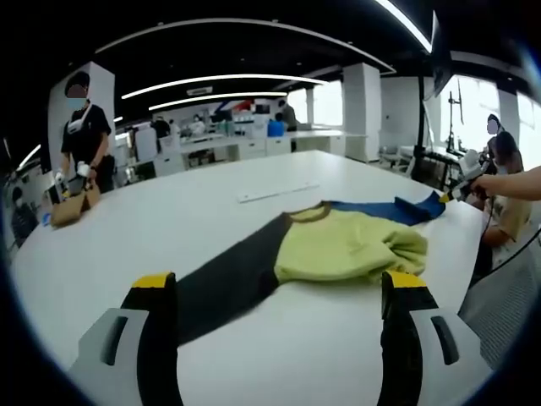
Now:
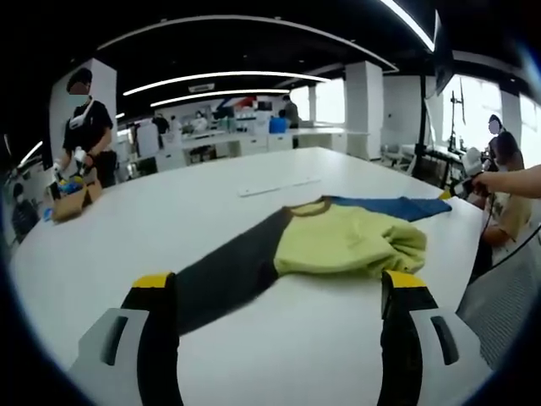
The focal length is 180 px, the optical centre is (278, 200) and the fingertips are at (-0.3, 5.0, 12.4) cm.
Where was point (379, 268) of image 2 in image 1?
[379, 274]
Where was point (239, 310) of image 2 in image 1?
[240, 319]
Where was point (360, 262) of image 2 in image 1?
[361, 269]
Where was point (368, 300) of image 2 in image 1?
[369, 306]
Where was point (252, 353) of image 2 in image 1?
[254, 360]
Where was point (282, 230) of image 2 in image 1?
[282, 237]
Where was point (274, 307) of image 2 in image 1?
[275, 315]
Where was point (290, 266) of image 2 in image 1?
[291, 273]
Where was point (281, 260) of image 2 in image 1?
[281, 268]
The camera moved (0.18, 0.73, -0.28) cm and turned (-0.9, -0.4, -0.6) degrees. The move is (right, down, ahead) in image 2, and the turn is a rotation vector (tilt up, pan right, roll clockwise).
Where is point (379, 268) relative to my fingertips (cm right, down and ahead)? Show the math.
In image 1: (379, 274)
Lens distortion: too large to triangulate
Depth by eye ≈ 23.1 cm
Right of the camera ≈ 15.6 cm
Down from the camera ≈ 10.5 cm
From the fingertips = (right, down, depth) − fingertips = (15.6, 10.5, 23.1) − (-0.3, 5.0, 12.4) = (15.9, 5.5, 10.7) cm
Between the fingers? no
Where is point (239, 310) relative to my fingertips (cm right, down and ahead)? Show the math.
In image 1: (240, 319)
Lens distortion: too large to triangulate
Depth by eye ≈ 20.2 cm
Right of the camera ≈ -5.1 cm
Down from the camera ≈ 14.7 cm
From the fingertips = (right, down, depth) − fingertips = (-5.1, 14.7, 20.2) − (-0.3, 5.0, 12.4) = (-4.8, 9.7, 7.8) cm
Between the fingers? no
